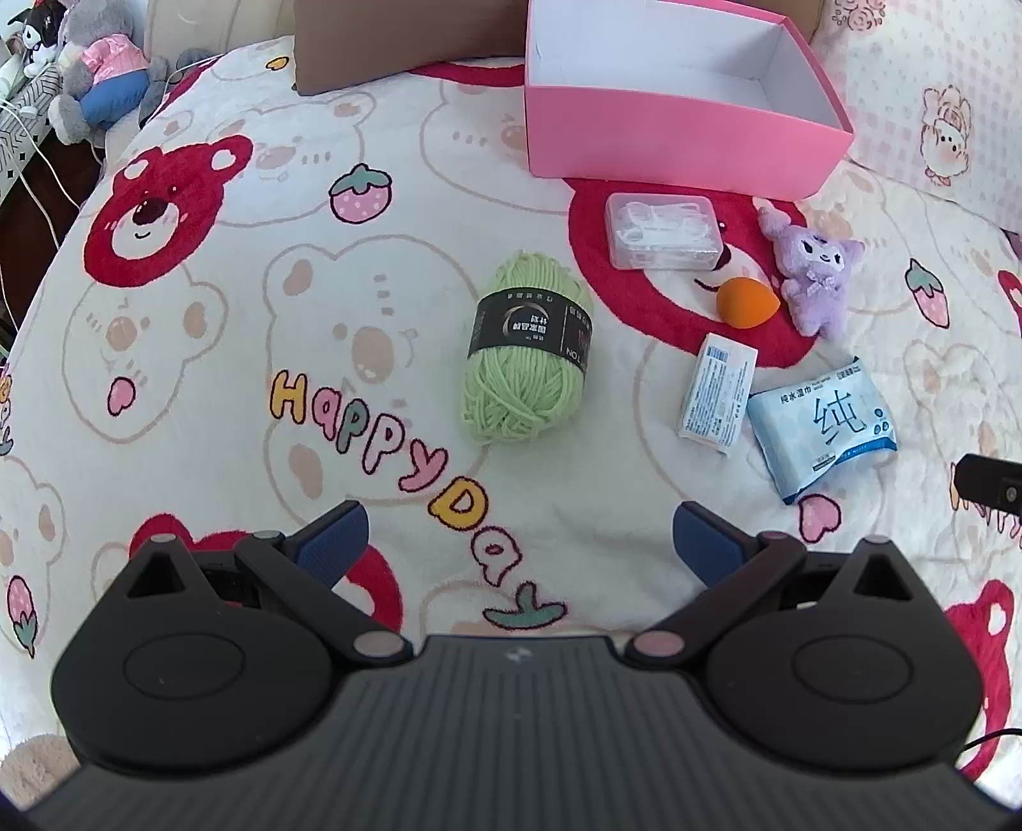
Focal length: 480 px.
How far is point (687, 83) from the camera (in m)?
0.407
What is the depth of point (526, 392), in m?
0.255
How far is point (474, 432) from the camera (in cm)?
28.2
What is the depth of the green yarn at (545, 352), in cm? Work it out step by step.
Actual span ~ 6.7 cm
Endpoints: (470, 341), (587, 359)
Apparent span = sqrt((587 - 470)**2 + (359 - 341)**2) = 118 px
Depth = focal length * actual span / apparent span = 480 * 6.7 / 118 = 27.3 cm
